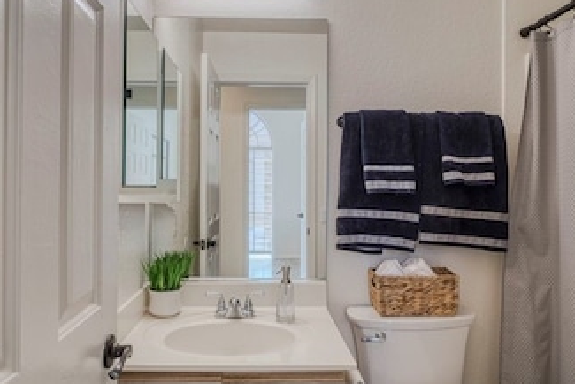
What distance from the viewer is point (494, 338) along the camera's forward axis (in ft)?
6.02

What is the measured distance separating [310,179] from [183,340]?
75 cm

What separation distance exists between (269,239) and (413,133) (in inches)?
27.0

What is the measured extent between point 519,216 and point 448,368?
624 mm

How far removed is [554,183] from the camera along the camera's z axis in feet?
5.52

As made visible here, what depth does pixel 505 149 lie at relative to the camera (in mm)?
1763

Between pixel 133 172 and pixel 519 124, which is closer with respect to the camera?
pixel 133 172

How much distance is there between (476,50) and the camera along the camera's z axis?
5.97 ft

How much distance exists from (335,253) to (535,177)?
0.79 meters

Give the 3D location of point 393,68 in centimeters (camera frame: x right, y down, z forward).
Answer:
(42, -49, 180)

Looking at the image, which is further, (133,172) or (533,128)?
(533,128)

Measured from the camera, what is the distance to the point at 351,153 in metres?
1.73

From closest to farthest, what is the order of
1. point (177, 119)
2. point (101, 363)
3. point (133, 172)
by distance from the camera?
point (101, 363) < point (133, 172) < point (177, 119)

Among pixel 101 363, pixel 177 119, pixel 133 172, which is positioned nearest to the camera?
pixel 101 363

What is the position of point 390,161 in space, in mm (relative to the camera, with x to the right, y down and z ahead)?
(380, -115, 1702)

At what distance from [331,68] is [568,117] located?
0.85 meters

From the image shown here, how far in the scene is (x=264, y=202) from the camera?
5.91 feet

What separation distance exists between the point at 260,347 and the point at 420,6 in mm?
1428

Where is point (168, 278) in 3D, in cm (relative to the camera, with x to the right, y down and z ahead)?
(-42, 31, 161)

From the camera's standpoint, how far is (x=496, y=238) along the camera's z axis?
5.75 feet

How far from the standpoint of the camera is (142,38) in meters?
1.49

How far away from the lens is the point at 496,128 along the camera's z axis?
176 cm

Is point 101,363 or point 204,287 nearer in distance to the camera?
point 101,363
